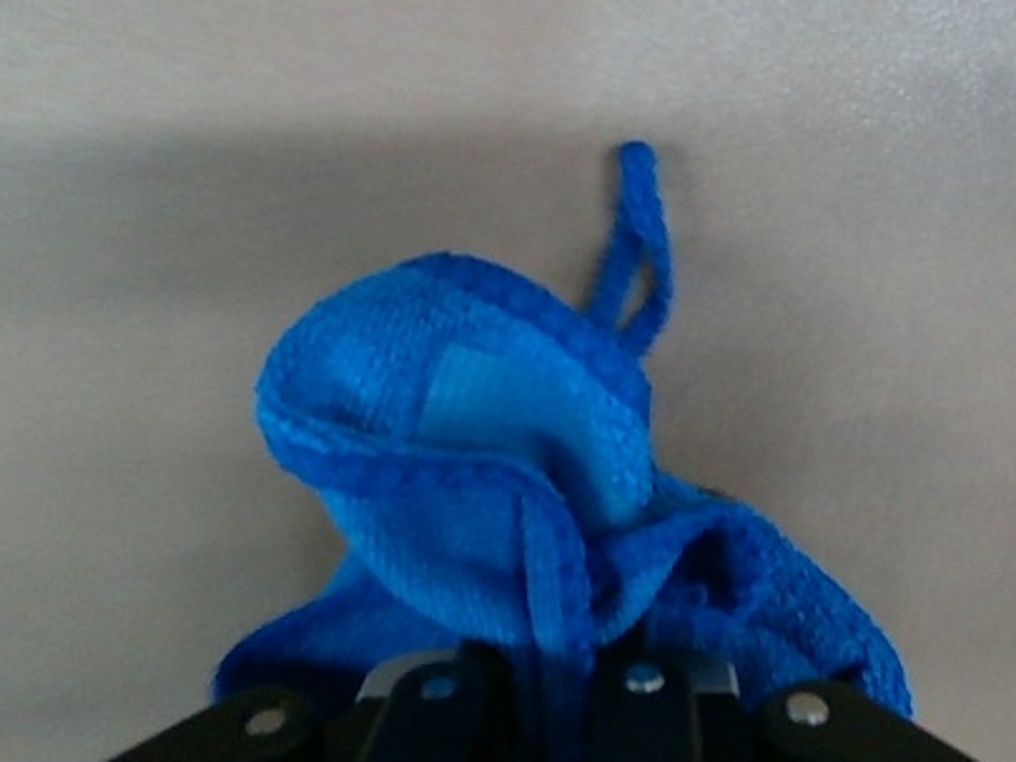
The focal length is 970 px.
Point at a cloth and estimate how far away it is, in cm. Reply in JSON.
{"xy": [462, 417], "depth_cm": 12.4}
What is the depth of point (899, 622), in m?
0.17
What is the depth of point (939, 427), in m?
0.17
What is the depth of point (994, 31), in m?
0.16
